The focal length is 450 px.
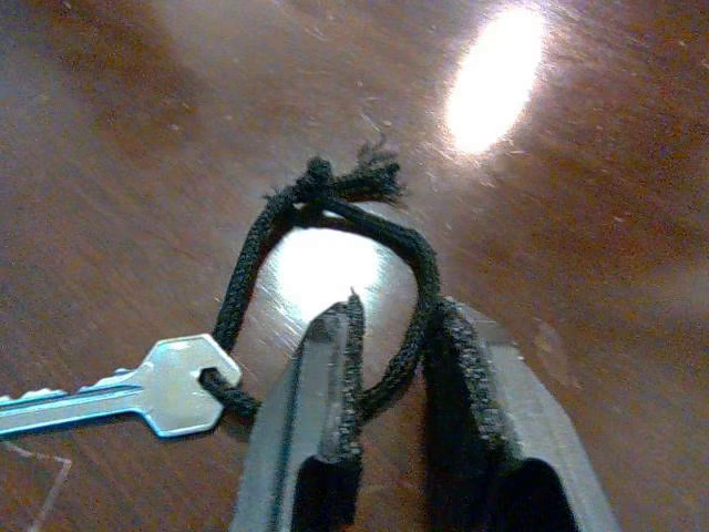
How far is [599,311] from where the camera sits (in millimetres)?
114

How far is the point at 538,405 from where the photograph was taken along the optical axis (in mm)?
72

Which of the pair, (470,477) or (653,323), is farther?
(653,323)

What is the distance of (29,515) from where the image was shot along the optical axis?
0.306ft

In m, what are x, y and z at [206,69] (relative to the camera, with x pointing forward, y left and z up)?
(0.162, 0.054, 0.068)

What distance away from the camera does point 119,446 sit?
0.325 feet

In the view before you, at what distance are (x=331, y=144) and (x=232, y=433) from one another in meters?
0.089

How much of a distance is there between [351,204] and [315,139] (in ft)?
0.096

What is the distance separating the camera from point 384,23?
17.4 centimetres

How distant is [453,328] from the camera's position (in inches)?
3.49

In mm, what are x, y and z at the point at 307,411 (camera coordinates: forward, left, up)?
(71, 8, -24)

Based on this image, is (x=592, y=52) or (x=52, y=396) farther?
(x=592, y=52)

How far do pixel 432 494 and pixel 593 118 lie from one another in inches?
5.01

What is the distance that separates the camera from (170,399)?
103 mm

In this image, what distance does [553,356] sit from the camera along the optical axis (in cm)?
10.9

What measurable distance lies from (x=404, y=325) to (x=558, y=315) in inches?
1.54

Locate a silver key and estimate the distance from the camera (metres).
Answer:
(122, 398), 0.104 metres

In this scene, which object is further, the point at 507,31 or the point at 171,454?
the point at 507,31
